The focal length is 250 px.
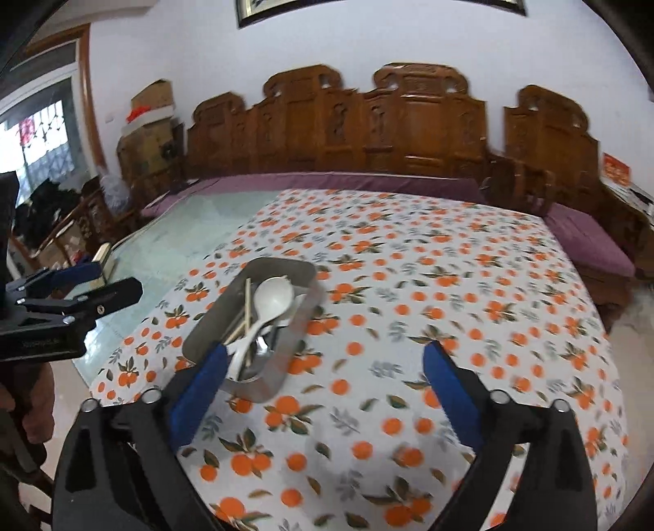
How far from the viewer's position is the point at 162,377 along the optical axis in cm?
28.7

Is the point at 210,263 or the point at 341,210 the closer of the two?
the point at 210,263

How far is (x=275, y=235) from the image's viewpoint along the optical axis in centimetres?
57.1

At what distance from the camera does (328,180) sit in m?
1.207

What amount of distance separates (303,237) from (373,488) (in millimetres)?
480

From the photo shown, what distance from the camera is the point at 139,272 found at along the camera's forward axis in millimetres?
534

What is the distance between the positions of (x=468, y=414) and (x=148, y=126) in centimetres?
225.4

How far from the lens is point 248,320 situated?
33.9 centimetres

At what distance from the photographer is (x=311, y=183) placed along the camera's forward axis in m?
1.191

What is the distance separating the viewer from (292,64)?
1134 mm

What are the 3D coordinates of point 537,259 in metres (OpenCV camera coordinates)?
(0.463, -0.035, 0.403)

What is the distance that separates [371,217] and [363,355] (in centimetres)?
38.0

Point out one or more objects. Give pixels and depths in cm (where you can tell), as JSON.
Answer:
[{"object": "wooden block", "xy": [104, 257]}, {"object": "orange-patterned tablecloth", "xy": [449, 286], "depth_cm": 38.0}, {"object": "metal tray", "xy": [300, 326], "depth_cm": 32.0}]

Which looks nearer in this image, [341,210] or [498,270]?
[498,270]

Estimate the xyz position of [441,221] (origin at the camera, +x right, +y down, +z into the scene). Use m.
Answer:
(0.278, -0.128, 0.548)

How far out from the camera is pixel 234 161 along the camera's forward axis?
1567 millimetres

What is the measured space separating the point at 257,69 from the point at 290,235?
58.18 inches

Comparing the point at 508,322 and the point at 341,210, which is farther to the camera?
the point at 341,210
